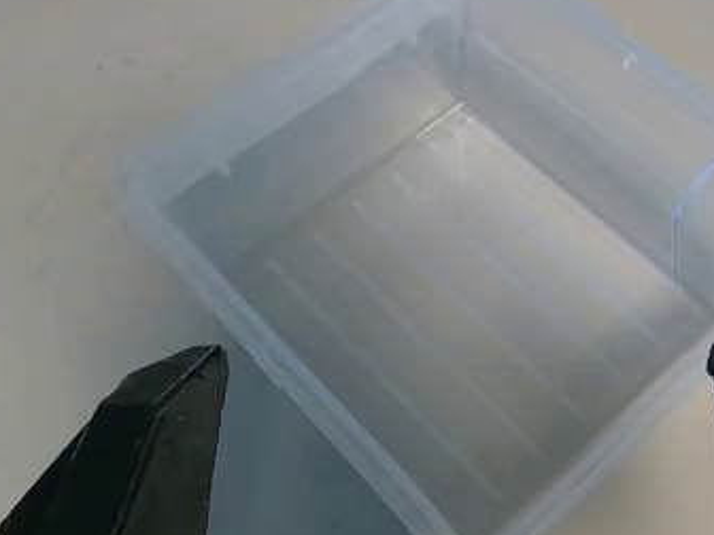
The spot at (32, 41) appears at a camera distance of 10.3 in.
Looking at the spot at (485, 417) and the spot at (443, 185), what sits nearer the lens is the spot at (485, 417).
Between the spot at (477, 24) and the spot at (693, 321), the one lying at greater depth is the spot at (477, 24).
Measured in 3D, the distance from the spot at (32, 41) to the spot at (443, 185) is 5.3 in.
